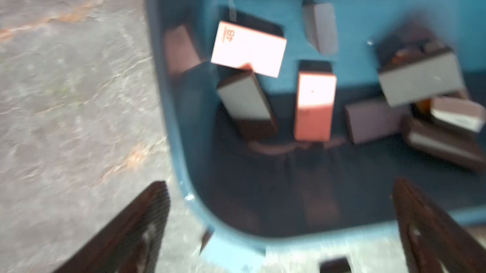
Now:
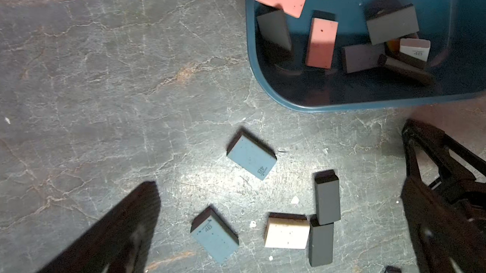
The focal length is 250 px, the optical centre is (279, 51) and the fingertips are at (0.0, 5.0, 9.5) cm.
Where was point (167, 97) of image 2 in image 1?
[119, 188]
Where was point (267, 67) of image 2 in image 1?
[241, 146]
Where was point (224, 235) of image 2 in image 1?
out of view
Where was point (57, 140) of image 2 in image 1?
out of view
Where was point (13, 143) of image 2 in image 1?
out of view
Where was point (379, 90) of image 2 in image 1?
[401, 173]
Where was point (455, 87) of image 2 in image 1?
out of view
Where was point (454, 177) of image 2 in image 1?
out of view
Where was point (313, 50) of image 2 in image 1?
[302, 119]
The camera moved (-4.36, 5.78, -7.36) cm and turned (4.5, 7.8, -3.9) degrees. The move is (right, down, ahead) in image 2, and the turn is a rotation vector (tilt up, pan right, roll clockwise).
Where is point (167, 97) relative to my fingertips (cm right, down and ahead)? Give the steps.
Match in image 1: (119, 188)
Lens distortion: small
With the camera's turn undone = (119, 188) rotated by (-4.5, -7.8, 3.9) degrees = (44, 218)
Shift in x = 44 - 167 = -123 px
Pixels from centre = 44 - 279 = -235 px
Depth = (focal length * move right - pixels from centre * move ahead) / shift = (250 * (-4.36) - (-235) * (-7.36)) / (-123) = (-1090 - 1729.6) / (-123) = -2819.6 / (-123) = 22.9 cm
Right of the camera ≈ -10.3 cm
Down from the camera ≈ 4.0 cm
Offset = (right, down, depth) - fingertips = (-10.3, 4.0, 22.9) - (0.0, 5.0, 9.5) = (-10.3, -1.0, 13.4) cm
Between the fingers? no
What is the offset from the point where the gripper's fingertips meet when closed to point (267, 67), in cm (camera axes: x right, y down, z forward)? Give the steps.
Match in image 1: (241, 146)
Lens distortion: small
With the camera's turn undone = (241, 146) rotated by (-4.5, -7.8, 3.9) degrees = (196, 169)
Shift in y = 169 - 67 = 102 px
Pixels from centre = 169 - 51 = 118 px
Depth = (focal length * move down - pixels from centre * move ahead) / shift = (250 * 5.78 - 118 * (-7.36)) / 102 = (1445 - (-868.48)) / 102 = 2313.48 / 102 = 22.7 cm
Right of the camera = (x - centre x) * depth / focal length = (267 - 279) * 22.7 / 250 = -1.1 cm
Down from the camera = (y - centre y) * depth / focal length = (67 - 51) * 22.7 / 250 = 1.5 cm
Offset = (right, down, depth) - fingertips = (-1.1, 1.5, 22.7) - (0.0, 5.0, 9.5) = (-1.1, -3.5, 13.2) cm
Between the fingers? no
